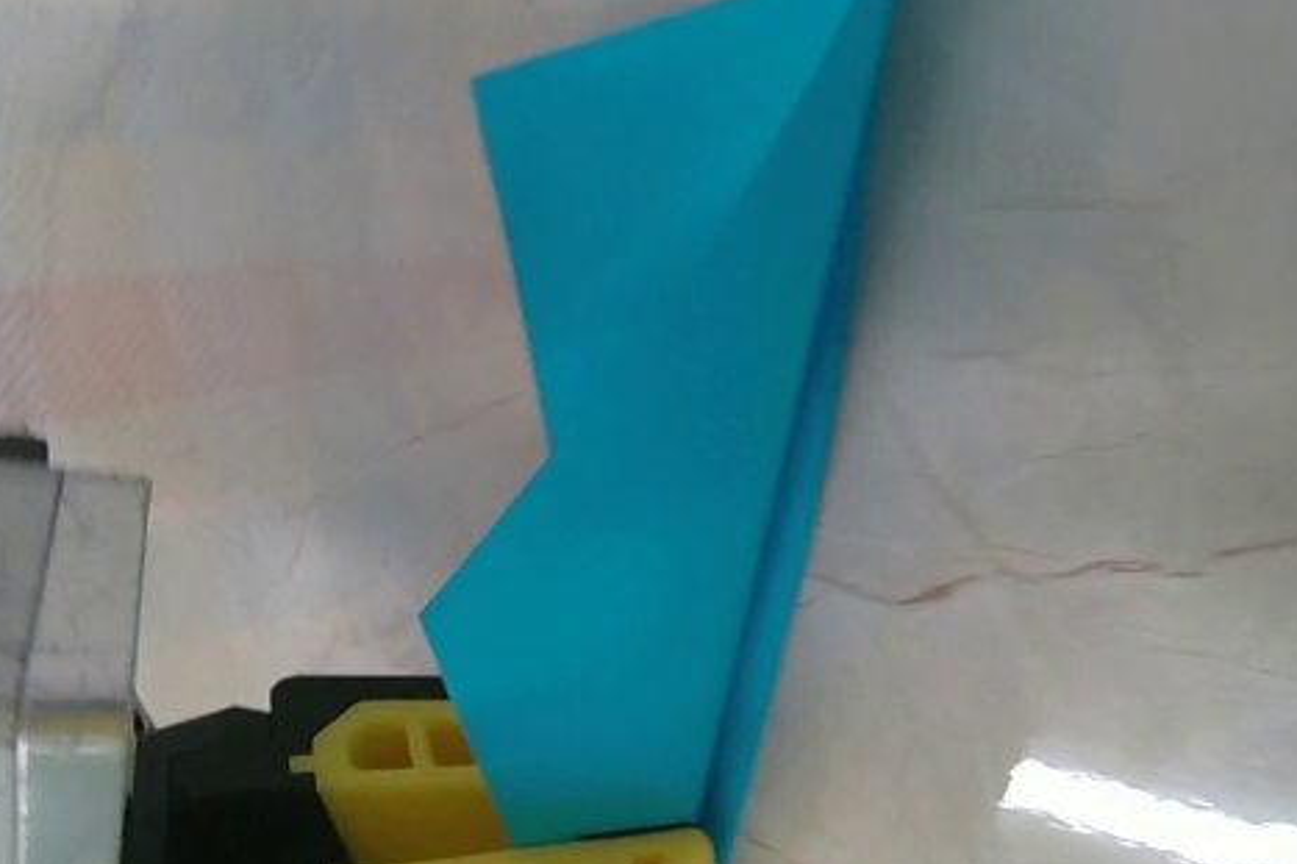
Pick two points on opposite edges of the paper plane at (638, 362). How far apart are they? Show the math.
Actual span ≈ 11.8 cm
Opposite edges: (568, 836), (690, 12)
Apparent span = √((690 - 568)² + (836 - 12)²) = 833 px
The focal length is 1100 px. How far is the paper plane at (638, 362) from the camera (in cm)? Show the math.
Depth = focal length × actual span / apparent span = 1100 × 11.8 / 833 = 15.6 cm
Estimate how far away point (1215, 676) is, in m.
0.118
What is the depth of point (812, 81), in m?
0.129
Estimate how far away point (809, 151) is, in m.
0.133
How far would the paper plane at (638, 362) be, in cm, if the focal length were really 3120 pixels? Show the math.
Depth = focal length × actual span / apparent span = 3120 × 11.8 / 833 = 44.2 cm
